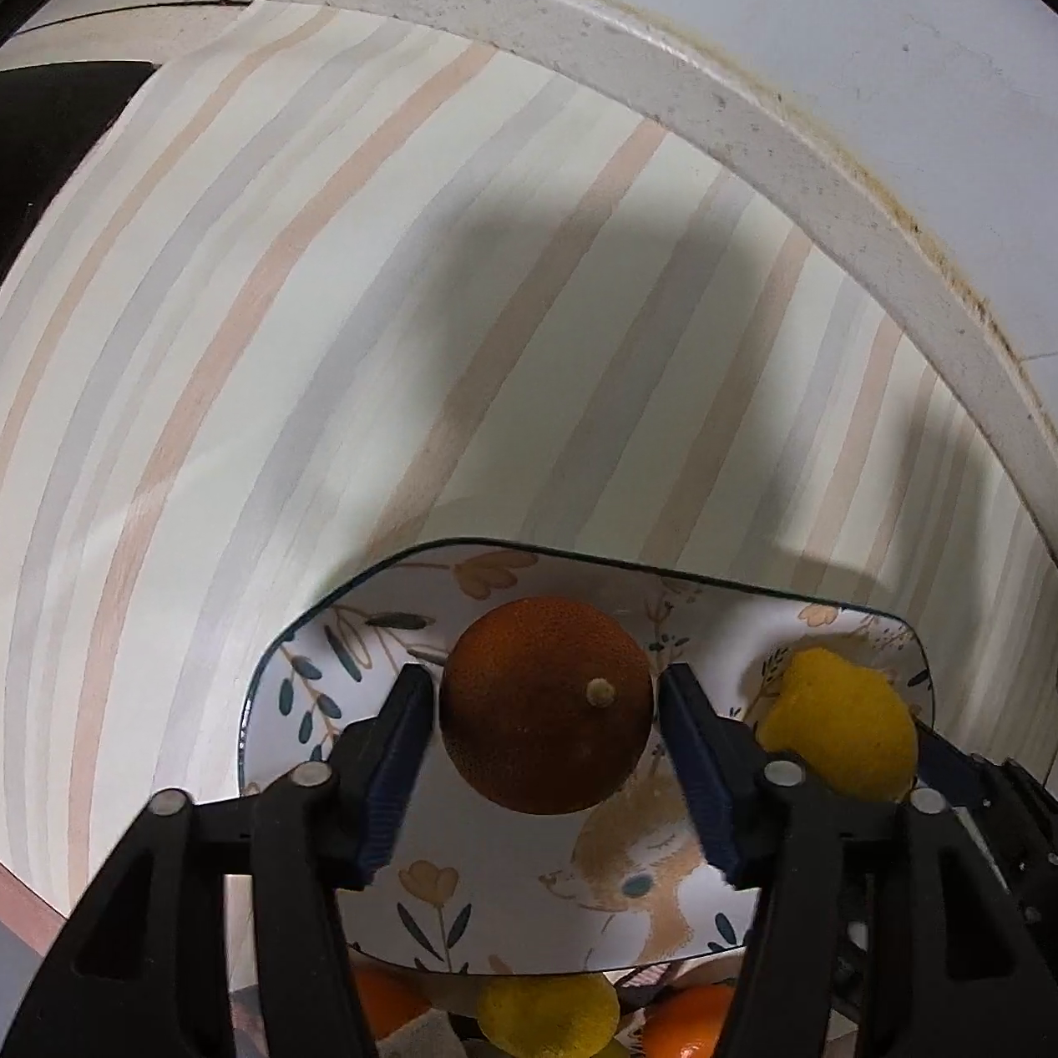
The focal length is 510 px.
Would you mind estimating how wide the dark orange is?
[A] 0.11 m
[B] 0.07 m
[C] 0.05 m
[D] 0.03 m
[C] 0.05 m
How far would I have to move to get from the dark orange at pixel (544,707) to the floral plate at pixel (541,933) in a straight line?
[A] 0.19 m
[B] 0.13 m
[B] 0.13 m
the floral plate or the dark orange nearer to camera
[A] the dark orange
[B] the floral plate
[A] the dark orange
